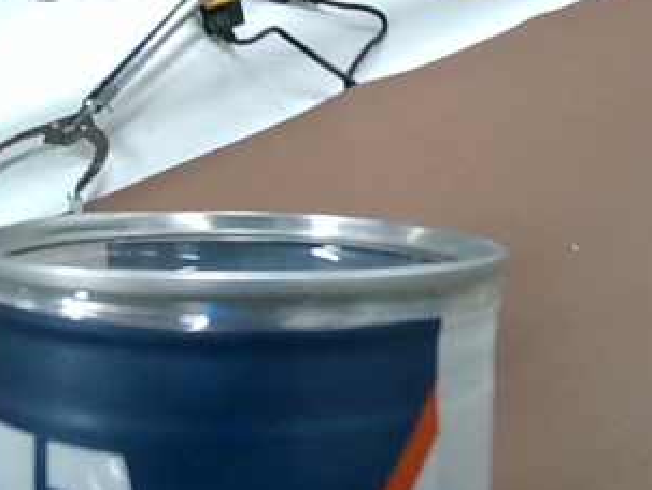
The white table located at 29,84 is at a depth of 84.0 centimetres.
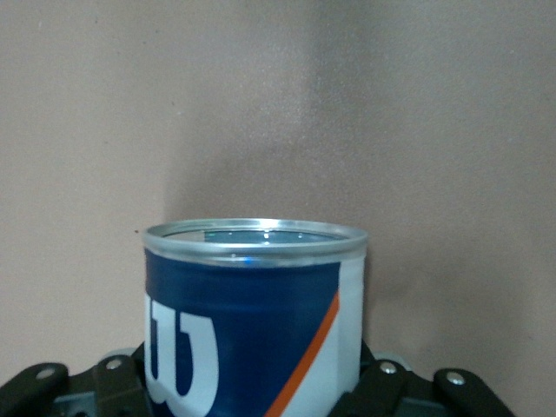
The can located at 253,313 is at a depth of 8.9 centimetres.
